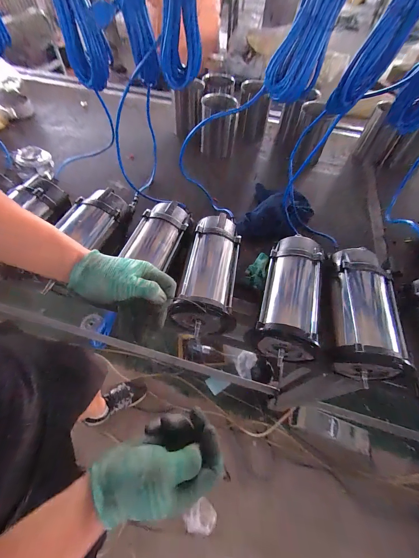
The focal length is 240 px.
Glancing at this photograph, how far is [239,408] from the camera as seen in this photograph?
46.72 inches

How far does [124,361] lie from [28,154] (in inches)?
37.89

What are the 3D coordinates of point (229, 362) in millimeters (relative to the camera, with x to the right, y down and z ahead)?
(110, 453, 1307)

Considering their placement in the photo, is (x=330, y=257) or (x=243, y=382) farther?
(x=243, y=382)

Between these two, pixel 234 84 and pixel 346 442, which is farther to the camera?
pixel 346 442

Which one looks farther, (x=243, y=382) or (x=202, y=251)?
(x=243, y=382)

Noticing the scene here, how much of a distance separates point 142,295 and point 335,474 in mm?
1248

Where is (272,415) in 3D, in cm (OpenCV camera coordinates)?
(29.8, 64.2, 113.0)

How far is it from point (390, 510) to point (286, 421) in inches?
21.31

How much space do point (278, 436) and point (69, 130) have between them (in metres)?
1.639

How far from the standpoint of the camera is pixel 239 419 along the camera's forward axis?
1160 mm

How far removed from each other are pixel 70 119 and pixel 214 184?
2.391 ft

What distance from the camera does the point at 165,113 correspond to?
3.185ft

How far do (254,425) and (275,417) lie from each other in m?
0.105

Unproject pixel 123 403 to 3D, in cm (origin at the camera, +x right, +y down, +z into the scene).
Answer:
(-39.2, 57.0, 109.6)

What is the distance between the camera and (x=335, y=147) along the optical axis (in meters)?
1.099

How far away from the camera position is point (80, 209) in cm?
56.4

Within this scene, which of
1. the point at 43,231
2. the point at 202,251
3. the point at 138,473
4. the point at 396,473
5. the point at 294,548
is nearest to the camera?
the point at 138,473

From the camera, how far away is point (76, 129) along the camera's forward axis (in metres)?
1.045

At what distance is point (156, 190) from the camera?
2.968 feet

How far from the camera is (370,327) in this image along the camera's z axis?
0.616 m

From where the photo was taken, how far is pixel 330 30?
35.5 centimetres

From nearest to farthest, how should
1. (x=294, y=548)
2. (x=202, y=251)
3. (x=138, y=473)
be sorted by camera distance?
(x=138, y=473)
(x=202, y=251)
(x=294, y=548)
